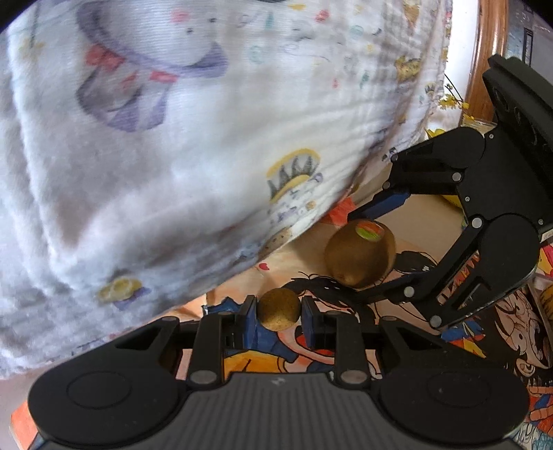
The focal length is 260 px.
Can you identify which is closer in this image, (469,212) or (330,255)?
(469,212)

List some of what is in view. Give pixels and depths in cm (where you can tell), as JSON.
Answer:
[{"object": "cartoon-print table", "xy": [512, 332]}, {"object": "small round brown fruit", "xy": [278, 309], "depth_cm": 14.7}]

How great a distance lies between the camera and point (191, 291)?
99 mm

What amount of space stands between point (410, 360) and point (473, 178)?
0.466 ft

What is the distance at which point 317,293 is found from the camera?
0.623 feet

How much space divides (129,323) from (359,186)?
0.21 meters

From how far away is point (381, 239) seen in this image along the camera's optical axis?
0.583ft

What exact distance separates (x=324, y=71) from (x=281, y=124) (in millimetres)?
30

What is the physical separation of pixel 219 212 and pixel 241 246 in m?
0.03

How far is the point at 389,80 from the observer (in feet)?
0.41

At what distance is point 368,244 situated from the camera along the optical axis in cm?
17.7

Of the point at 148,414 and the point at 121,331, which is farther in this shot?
the point at 121,331

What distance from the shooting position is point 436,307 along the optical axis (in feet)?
0.42

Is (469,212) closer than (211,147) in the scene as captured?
No

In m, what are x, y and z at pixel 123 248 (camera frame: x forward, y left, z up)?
(0.060, 0.042, -0.002)

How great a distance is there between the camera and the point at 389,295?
0.17 meters

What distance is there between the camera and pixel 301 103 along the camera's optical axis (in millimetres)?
83

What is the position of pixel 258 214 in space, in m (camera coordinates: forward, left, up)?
(0.098, 0.008, 0.010)
